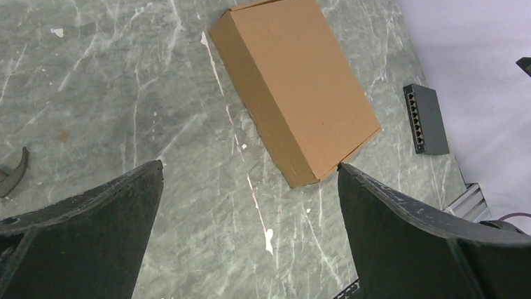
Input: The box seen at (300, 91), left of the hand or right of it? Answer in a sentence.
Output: For alignment with the box seen at (300, 91), the direction of travel is right.
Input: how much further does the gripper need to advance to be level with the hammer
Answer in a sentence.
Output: The axial distance from the jaws to the hammer is 5.0 centimeters.
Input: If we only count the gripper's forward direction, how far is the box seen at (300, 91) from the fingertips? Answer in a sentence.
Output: To be level with the box seen at (300, 91), the gripper must still advance 23.6 centimeters.
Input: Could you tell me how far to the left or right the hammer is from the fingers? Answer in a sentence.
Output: To line the gripper up with the hammer, it needs to move 22.6 centimeters to the left.
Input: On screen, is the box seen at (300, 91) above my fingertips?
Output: Yes.
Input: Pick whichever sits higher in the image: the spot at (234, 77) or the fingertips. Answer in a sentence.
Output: The spot at (234, 77) is higher in the image.
